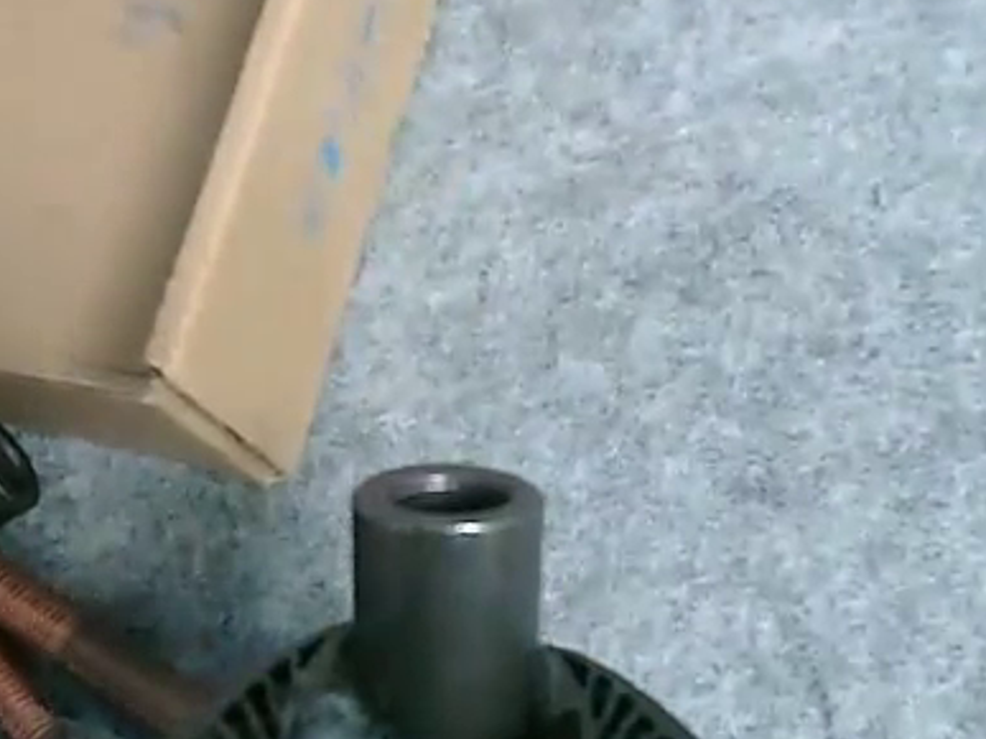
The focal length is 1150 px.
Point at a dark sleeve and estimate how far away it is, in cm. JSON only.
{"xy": [449, 579], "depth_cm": 10.5}
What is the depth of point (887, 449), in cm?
18.3
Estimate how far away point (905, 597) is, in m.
0.177
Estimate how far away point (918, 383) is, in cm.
18.5
